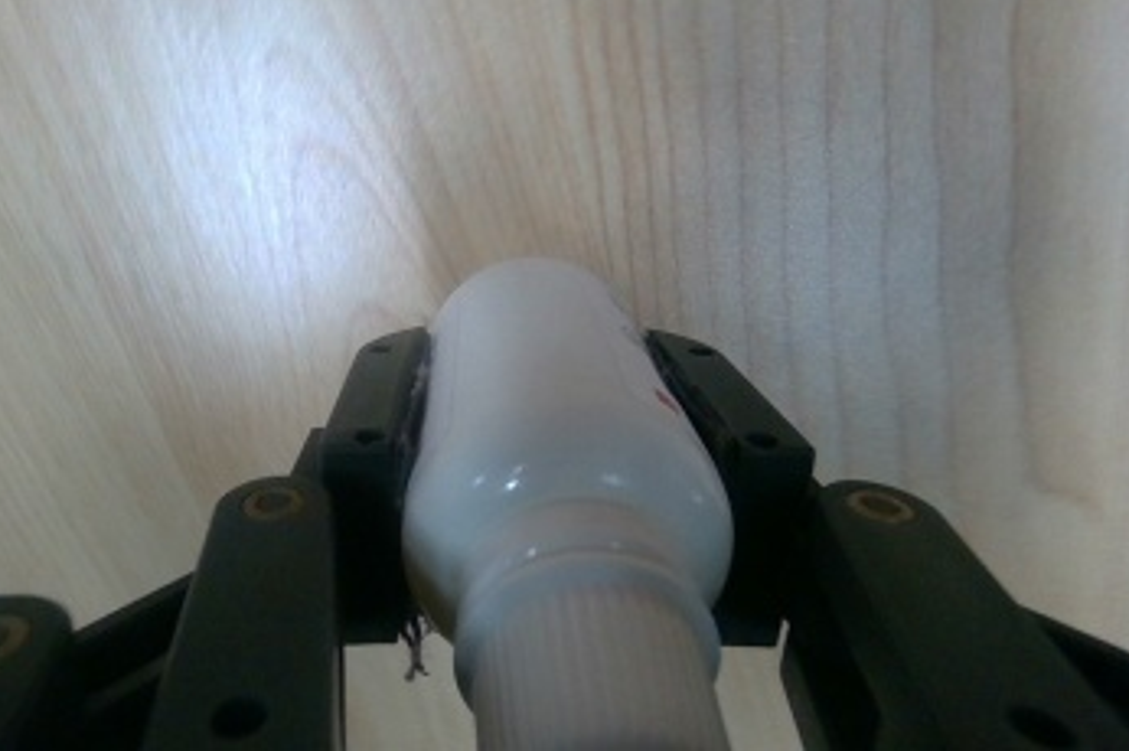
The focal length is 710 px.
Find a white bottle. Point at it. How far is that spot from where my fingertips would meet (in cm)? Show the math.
Where the fingertips would meet: at (518, 400), depth ≈ 11.2 cm
White bottle: at (562, 458), depth ≈ 6.8 cm
Forward = object depth - fingertip depth = 6.8 - 11.2 = -4.4 cm
Right of the fingertips ≈ 0.1 cm
Down from the fingertips ≈ 0.3 cm
Straight-line distance = sqrt(forward^2 + right^2 + down^2) = sqrt((-4.4)^2 + 0.1^2 + 0.3^2) = 4.4 cm
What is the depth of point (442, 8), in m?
0.110
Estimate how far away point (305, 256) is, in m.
0.126
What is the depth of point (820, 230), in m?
0.123
